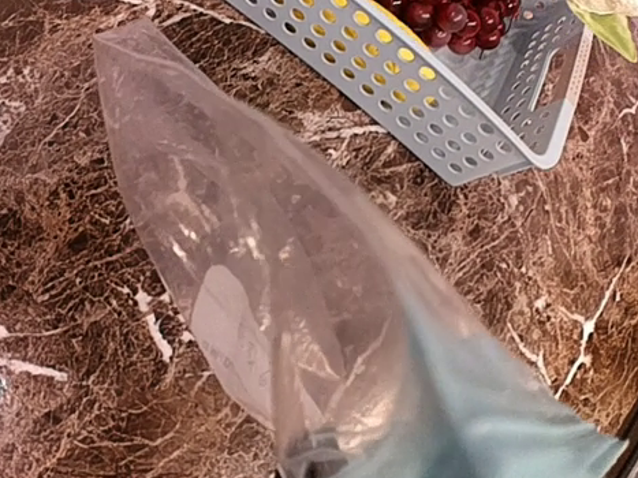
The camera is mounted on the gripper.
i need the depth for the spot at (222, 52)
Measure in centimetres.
About 26.4 cm
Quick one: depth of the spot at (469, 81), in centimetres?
About 33.2 cm
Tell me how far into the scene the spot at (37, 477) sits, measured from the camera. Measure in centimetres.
About 19.0 cm
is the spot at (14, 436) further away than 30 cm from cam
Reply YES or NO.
NO
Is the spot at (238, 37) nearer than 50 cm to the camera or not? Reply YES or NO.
YES
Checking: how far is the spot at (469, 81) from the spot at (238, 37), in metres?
About 0.177 m
